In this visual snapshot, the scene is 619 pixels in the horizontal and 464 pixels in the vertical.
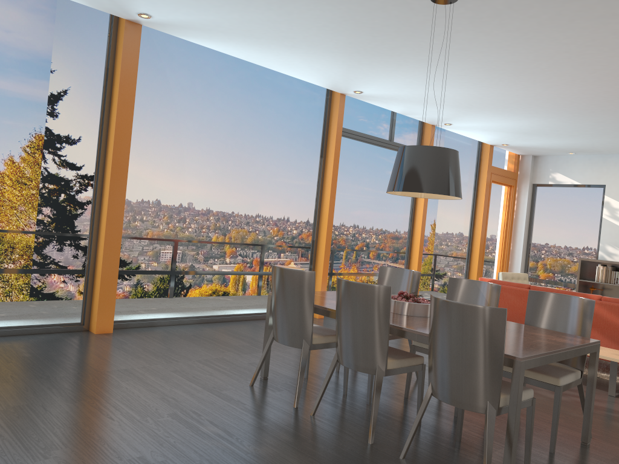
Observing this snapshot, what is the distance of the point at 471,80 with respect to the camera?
20.5 feet

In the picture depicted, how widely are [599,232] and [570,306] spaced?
7143 mm

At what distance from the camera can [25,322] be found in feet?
16.6

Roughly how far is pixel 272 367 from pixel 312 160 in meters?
3.47

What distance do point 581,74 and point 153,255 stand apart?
196 inches

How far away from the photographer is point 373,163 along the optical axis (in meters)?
8.31

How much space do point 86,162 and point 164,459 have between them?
11.4ft

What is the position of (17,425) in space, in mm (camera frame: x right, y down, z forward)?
(-1664, 1129, 3058)

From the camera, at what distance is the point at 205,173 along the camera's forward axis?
629 cm

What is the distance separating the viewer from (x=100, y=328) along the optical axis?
17.6ft

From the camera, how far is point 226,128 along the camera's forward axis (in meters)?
6.45

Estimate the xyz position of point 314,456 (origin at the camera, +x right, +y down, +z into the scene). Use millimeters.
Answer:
(29, 1296, 3029)

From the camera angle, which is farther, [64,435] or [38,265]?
[38,265]

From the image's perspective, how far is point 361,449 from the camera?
318 centimetres

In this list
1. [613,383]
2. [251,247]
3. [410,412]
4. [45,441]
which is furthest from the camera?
[251,247]

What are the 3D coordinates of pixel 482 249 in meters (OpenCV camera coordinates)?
(3.34, 0.44, 10.37)

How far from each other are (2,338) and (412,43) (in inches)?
185

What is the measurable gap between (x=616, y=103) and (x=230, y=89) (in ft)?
15.5

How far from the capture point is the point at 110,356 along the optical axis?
15.2 ft

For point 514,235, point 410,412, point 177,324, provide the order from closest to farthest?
point 410,412 < point 177,324 < point 514,235

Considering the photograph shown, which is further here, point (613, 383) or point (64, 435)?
point (613, 383)

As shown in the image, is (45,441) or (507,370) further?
(507,370)

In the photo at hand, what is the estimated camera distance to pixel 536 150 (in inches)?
411
